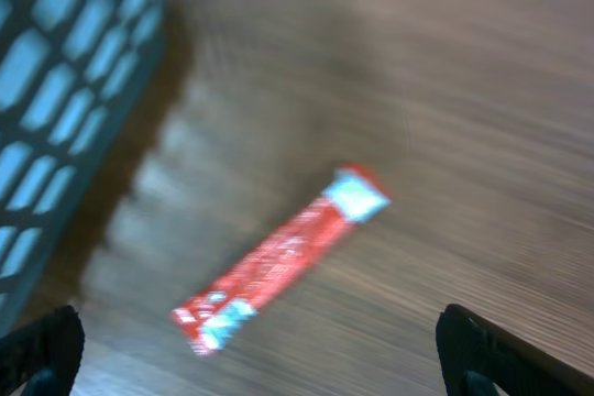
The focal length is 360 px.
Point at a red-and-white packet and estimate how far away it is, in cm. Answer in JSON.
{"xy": [210, 315], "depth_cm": 22.0}
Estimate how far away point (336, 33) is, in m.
0.261
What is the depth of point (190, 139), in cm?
24.7
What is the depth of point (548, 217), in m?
0.236
